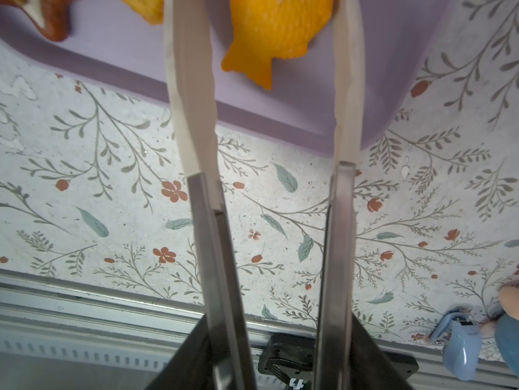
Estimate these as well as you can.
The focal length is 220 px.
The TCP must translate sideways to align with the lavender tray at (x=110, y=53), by 94 mm to the left.
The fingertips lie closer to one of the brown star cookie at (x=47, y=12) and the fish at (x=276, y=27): the fish.
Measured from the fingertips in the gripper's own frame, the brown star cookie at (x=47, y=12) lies 109 mm to the left, 112 mm up and 61 mm forward.
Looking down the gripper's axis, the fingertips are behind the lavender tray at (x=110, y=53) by 74 mm.
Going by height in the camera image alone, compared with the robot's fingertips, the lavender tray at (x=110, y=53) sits higher.
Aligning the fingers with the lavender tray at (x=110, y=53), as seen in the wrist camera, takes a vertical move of 98 mm up.
